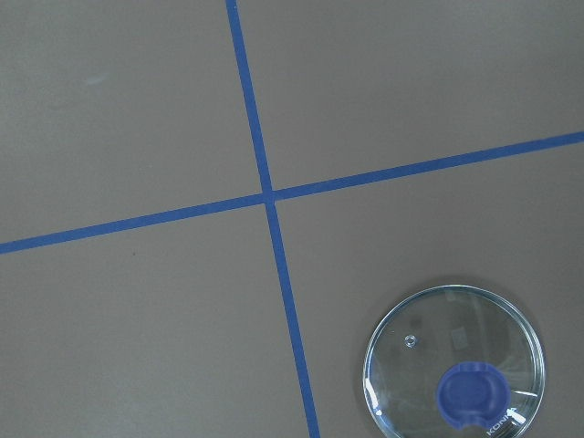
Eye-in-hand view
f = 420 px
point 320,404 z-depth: 41.5 cm
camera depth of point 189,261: 41.3 cm
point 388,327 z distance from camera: 40.9 cm
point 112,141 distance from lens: 41.1 cm
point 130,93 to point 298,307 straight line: 26.5 cm
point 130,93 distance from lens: 40.9 cm
